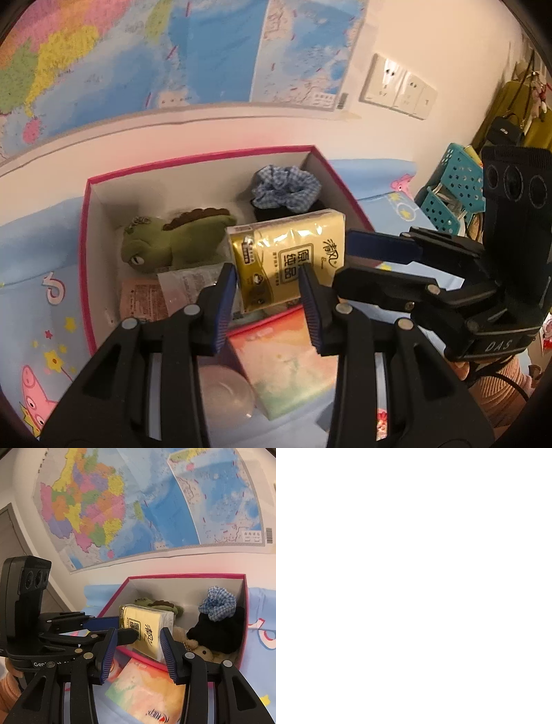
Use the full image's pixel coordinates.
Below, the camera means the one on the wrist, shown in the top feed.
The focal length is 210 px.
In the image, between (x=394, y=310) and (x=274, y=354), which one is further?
(x=274, y=354)

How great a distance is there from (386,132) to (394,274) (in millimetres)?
384

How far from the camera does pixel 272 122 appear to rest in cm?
26.0

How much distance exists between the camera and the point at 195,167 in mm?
223

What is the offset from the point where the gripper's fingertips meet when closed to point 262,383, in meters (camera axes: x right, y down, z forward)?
(-0.004, 0.100, 0.003)

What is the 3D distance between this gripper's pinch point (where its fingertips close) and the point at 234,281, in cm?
2.8

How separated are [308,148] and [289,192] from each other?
0.070 m

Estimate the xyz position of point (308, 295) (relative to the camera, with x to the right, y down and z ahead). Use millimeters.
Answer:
(19, 36, 94)

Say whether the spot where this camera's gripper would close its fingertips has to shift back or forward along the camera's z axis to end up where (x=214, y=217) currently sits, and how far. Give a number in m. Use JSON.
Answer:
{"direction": "forward", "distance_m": 0.078}

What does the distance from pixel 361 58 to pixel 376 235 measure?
0.851 feet

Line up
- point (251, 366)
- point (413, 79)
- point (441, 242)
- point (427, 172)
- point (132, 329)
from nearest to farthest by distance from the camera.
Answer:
point (132, 329) → point (441, 242) → point (251, 366) → point (413, 79) → point (427, 172)

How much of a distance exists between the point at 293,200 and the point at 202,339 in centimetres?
19.6

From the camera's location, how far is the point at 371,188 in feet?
1.399

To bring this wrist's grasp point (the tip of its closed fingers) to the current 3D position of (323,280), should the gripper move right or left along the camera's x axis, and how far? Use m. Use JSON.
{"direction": "right", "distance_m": 0.036}

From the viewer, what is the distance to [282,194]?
0.835ft

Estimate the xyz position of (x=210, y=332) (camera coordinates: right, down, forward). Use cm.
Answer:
(-2.2, 4.3, 7.0)

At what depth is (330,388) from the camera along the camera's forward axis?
0.455ft

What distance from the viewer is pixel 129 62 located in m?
0.129

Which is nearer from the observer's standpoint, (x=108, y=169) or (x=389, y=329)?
(x=389, y=329)

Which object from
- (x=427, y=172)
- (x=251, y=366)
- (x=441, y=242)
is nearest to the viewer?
(x=441, y=242)

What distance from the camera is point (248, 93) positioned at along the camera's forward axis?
0.215 metres

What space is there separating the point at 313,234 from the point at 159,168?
6.78 inches

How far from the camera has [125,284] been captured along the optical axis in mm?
184

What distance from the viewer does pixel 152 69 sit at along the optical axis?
14.7 cm

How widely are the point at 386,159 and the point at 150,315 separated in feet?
1.705

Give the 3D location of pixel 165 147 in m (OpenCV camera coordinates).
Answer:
(-0.123, -0.084, 0.225)

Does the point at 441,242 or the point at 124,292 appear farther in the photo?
the point at 124,292
